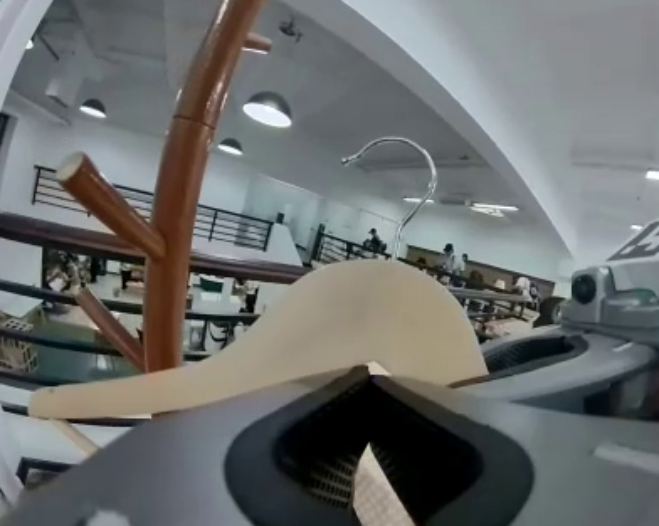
(1) Let me know the depth of the rack located at x=192, y=143. Use metres.
Solution: ~0.159 m.
(2) How much distance separates the camera from the spot at pixel x=158, y=73 in metres?
Solution: ~3.966 m.
(3) Please verify whether the lens is less than 0.7 m from the spot at pixel x=249, y=271. Write 1 for yes and 0 for no.
Solution: 0
